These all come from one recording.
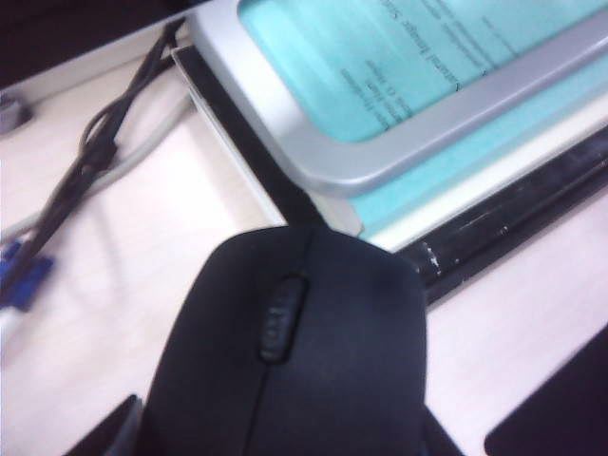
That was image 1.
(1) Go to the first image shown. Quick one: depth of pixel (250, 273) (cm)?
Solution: 9.9
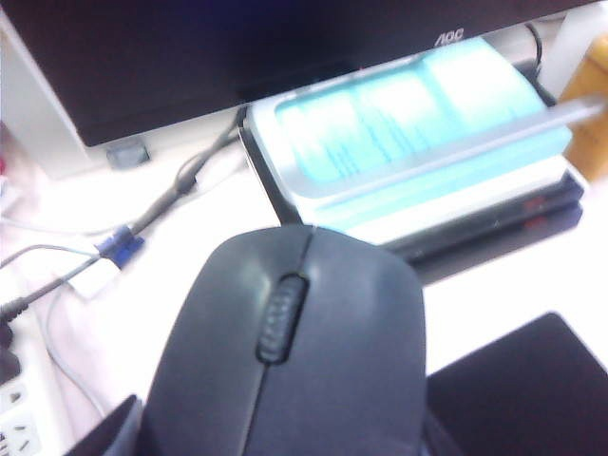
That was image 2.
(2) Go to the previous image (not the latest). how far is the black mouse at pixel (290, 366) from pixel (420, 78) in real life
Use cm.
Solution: 17.7
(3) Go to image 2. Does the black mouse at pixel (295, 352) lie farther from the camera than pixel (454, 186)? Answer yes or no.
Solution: No
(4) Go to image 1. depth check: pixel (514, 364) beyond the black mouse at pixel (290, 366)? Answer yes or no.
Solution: Yes
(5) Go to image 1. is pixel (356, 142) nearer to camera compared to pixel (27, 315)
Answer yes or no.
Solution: Yes
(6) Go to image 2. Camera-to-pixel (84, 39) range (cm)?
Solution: 23.1
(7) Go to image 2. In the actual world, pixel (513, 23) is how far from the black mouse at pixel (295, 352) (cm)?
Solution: 35.9
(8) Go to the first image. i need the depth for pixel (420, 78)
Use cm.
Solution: 21.7
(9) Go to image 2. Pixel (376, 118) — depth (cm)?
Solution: 41.2
